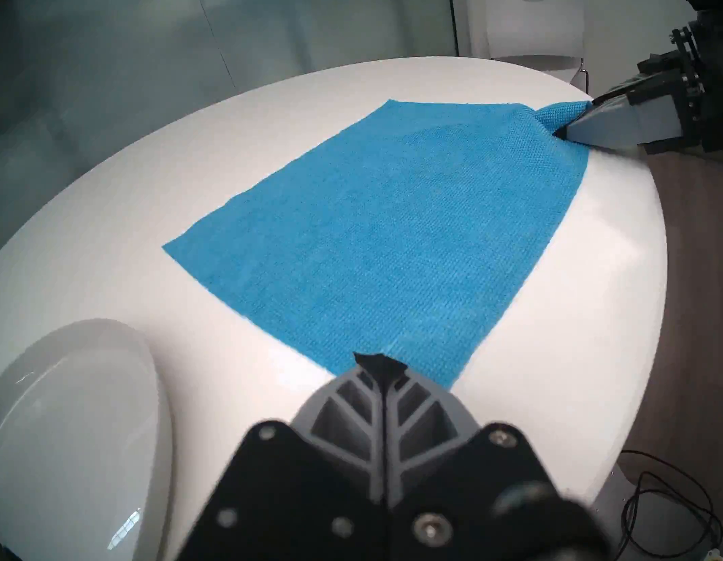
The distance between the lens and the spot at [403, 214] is 19 centimeters.
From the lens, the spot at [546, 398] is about 10 centimeters away.
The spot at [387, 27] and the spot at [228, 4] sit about 71 centimeters from each other.
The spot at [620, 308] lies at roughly 11 centimeters from the camera.
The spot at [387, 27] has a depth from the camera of 123 centimeters.
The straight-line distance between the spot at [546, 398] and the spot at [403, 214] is 13 centimeters.
